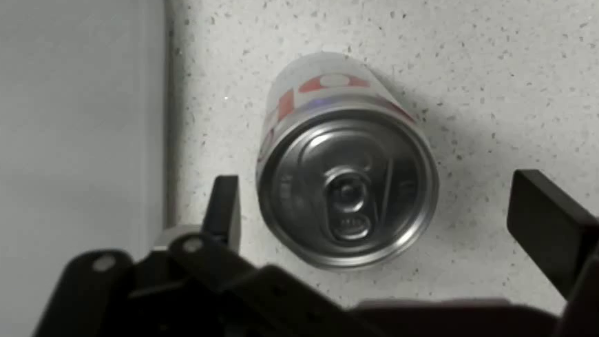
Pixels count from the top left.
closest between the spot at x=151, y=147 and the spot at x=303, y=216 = spot at x=303, y=216
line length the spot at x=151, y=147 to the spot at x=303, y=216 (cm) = 11
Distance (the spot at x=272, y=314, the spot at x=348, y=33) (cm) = 18
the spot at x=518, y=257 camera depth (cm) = 28
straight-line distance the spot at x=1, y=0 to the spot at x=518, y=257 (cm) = 29
